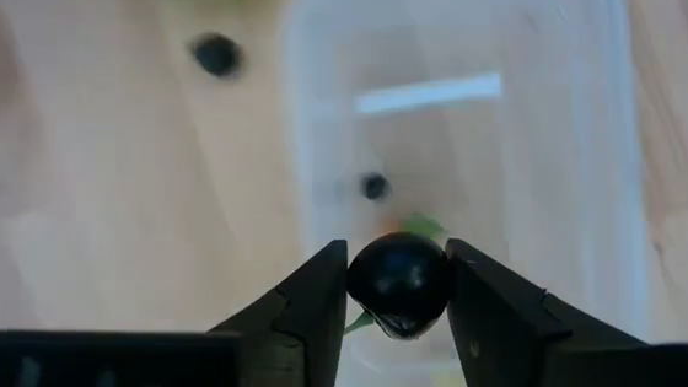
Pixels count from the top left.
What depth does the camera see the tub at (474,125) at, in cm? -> 22.2
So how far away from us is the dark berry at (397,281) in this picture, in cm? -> 8.5
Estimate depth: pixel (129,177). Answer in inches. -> 9.5
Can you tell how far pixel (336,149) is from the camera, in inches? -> 9.1
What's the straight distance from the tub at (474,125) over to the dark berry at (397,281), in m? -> 0.161
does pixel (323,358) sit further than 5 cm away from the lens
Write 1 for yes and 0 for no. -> 1
